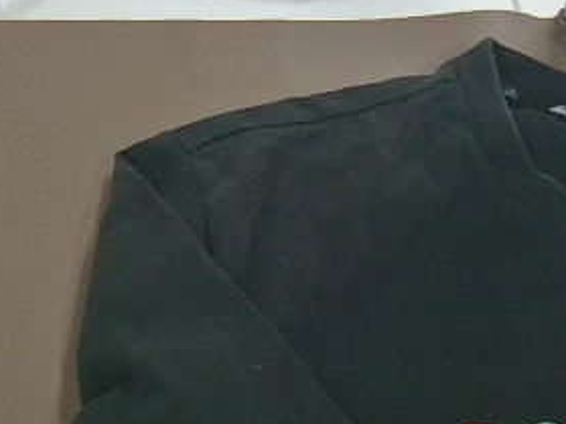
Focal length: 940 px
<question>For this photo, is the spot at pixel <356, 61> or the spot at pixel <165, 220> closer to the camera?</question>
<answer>spot at pixel <165, 220></answer>
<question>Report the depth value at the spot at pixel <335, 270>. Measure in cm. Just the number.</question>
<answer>33.7</answer>
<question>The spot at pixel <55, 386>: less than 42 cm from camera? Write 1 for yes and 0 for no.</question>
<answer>1</answer>
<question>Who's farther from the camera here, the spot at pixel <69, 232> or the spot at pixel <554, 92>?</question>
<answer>spot at pixel <554, 92></answer>
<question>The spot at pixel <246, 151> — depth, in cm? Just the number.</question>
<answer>36.6</answer>
